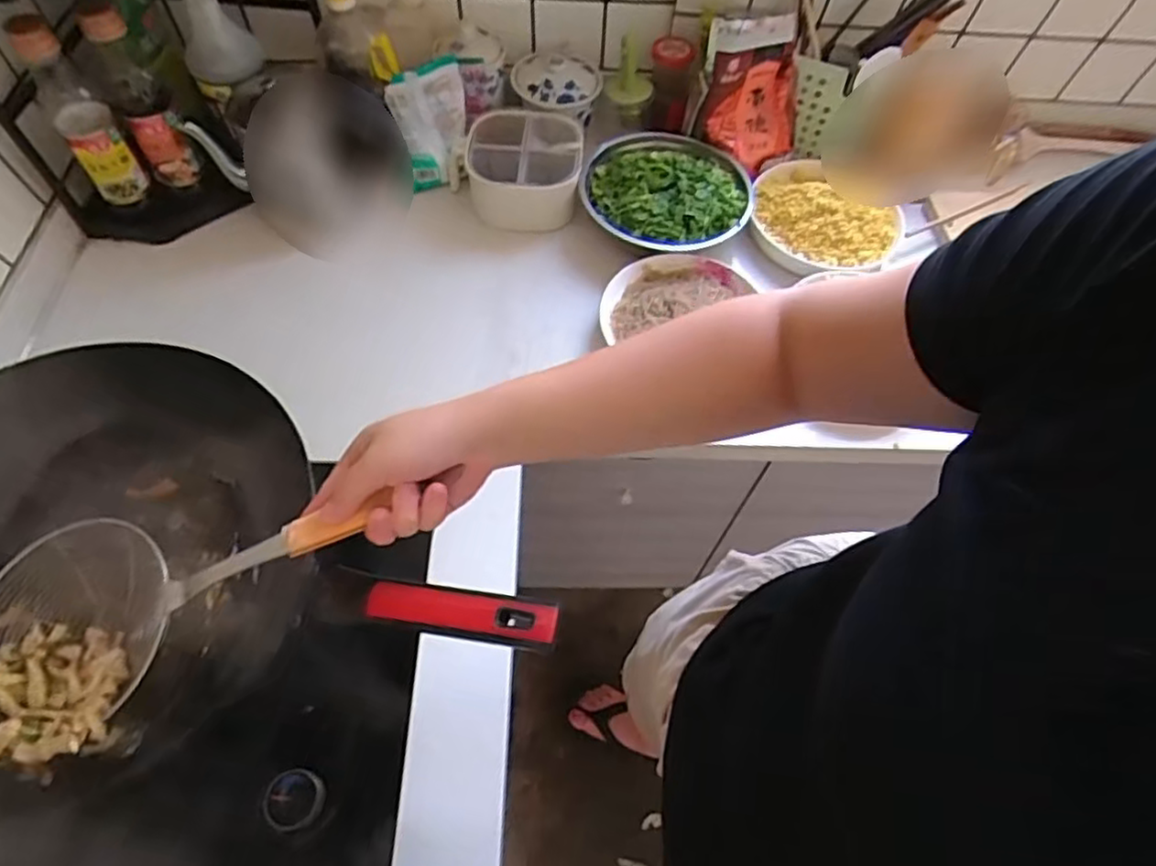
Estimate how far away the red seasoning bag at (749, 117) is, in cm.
86.6
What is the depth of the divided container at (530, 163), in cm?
87.2
